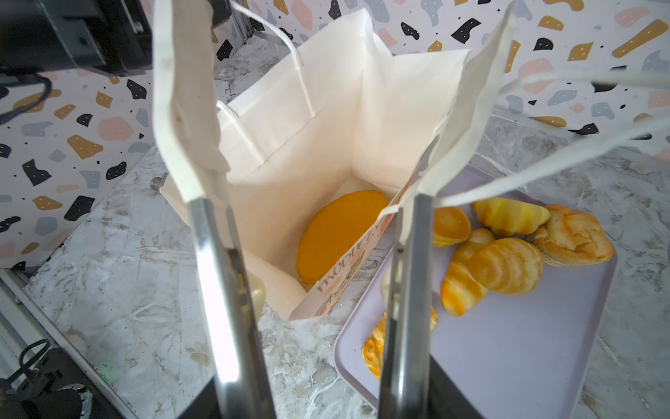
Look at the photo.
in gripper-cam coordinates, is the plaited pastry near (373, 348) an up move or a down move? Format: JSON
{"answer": "down"}

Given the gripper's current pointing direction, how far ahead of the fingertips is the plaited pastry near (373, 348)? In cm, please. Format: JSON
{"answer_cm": 12.7}

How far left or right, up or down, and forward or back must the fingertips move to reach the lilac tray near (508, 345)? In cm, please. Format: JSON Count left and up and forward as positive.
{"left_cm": -24.4, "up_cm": -21.1, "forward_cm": 14.1}

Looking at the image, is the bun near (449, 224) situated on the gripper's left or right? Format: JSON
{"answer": "right"}

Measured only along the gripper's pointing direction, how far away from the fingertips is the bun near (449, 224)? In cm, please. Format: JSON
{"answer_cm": 23.0}

